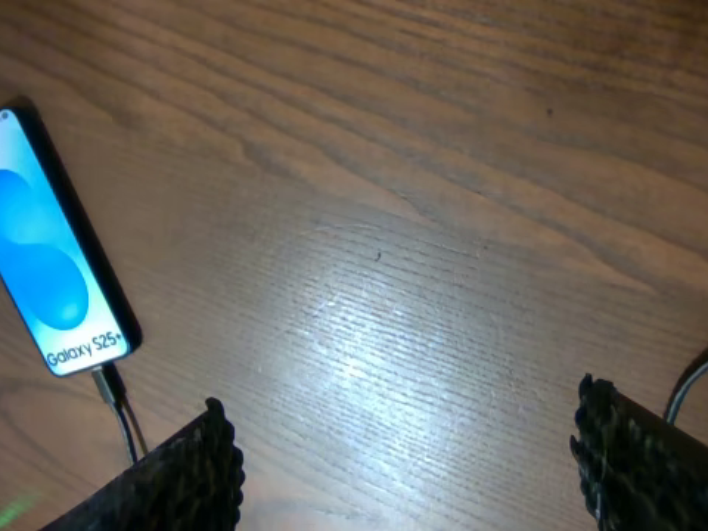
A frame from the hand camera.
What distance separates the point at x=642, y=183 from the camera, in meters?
Roughly 0.194m.
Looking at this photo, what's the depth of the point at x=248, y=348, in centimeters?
Roughly 28.0cm.
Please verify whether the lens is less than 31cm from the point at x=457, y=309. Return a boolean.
True
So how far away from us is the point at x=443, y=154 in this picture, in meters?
Roughly 0.218m.
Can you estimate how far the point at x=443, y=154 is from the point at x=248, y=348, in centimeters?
Roughly 15.4cm.
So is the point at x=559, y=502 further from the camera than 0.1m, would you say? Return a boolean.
True
